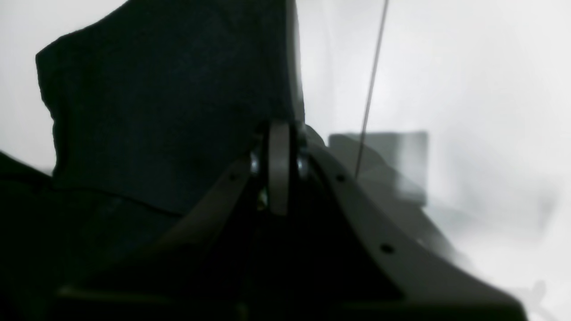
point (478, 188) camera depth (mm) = 114
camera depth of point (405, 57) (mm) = 114
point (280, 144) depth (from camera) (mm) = 97
